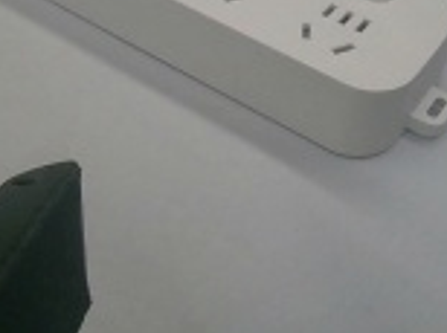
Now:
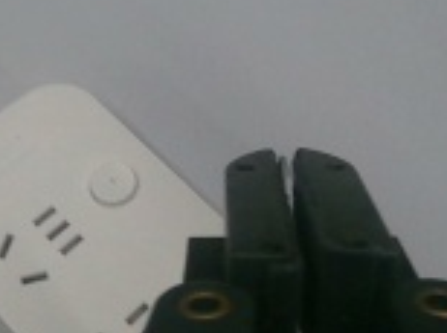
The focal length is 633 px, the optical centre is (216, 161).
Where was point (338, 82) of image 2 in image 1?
out of view
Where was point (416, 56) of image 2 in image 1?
out of view
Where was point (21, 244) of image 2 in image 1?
out of view
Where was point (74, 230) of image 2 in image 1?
out of view
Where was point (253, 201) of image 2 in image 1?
on the gripper
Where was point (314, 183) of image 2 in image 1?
on the gripper
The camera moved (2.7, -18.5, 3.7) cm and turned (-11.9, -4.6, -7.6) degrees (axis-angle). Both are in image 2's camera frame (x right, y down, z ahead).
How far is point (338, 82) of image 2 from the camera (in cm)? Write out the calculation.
Match in image 1: out of view, so can't triangulate
Depth by eye: about 25.9 cm
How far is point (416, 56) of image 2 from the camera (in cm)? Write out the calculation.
Match in image 1: out of view, so can't triangulate
Depth by eye: about 26.7 cm
